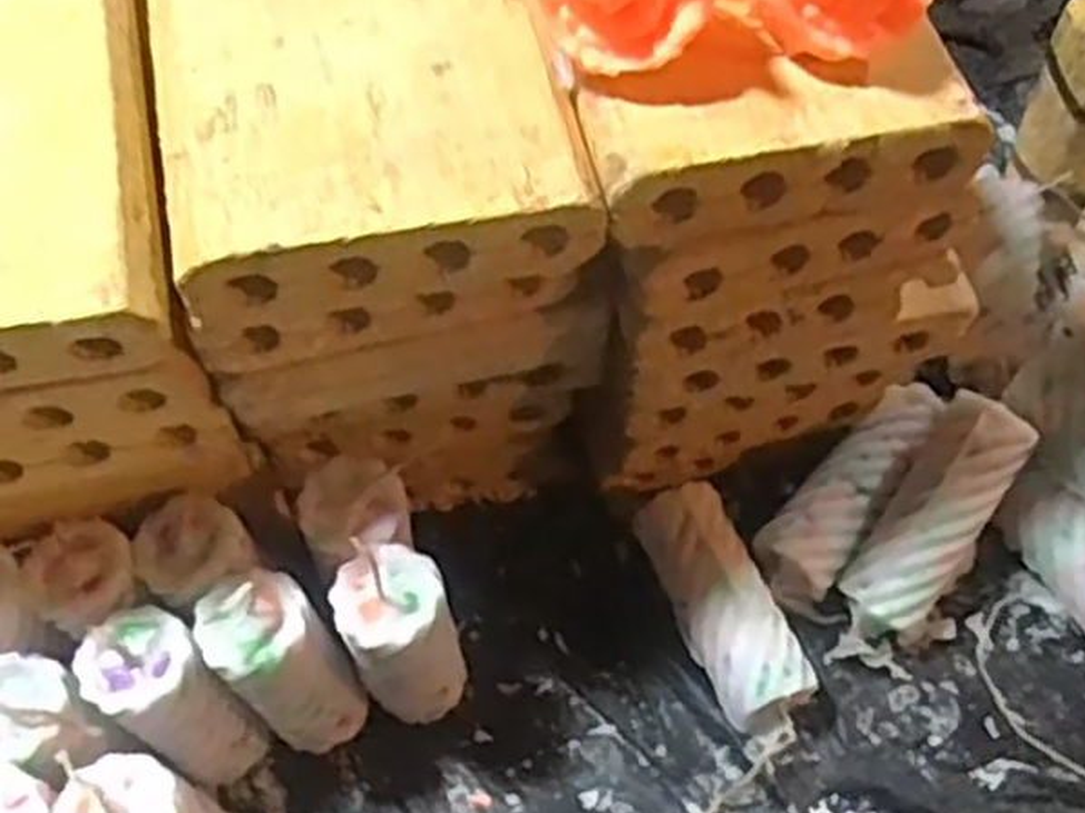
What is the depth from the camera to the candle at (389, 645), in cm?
60.2
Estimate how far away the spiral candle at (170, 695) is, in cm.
58.1
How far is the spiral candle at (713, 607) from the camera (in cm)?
66.1
